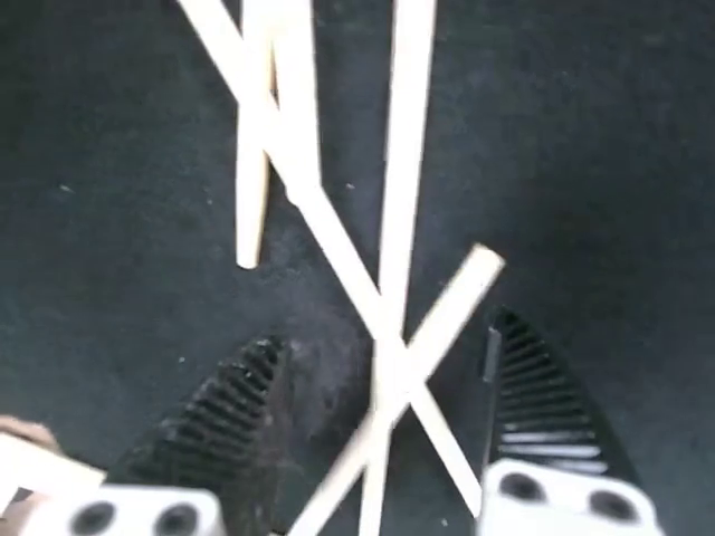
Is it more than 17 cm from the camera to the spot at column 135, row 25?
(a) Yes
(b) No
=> (b) No
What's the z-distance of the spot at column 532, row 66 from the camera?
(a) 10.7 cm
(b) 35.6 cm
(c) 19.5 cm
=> (a) 10.7 cm
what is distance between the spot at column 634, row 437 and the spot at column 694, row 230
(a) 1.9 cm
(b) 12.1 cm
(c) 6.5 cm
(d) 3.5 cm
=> (c) 6.5 cm
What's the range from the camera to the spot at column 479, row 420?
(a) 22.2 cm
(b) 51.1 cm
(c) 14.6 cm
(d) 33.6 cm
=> (c) 14.6 cm
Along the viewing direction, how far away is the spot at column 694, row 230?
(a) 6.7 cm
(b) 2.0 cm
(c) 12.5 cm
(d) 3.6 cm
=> (c) 12.5 cm
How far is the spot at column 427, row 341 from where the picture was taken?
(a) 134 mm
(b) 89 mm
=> (a) 134 mm
